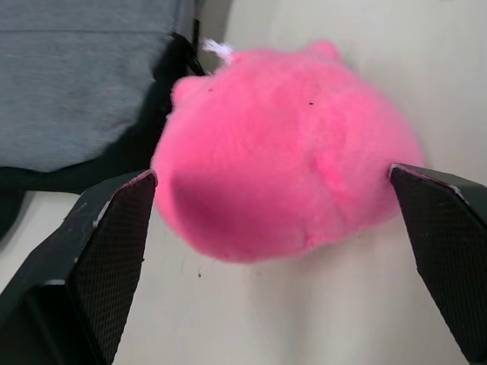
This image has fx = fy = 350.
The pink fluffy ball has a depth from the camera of 10.4 cm.
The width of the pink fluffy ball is 9.0 cm.
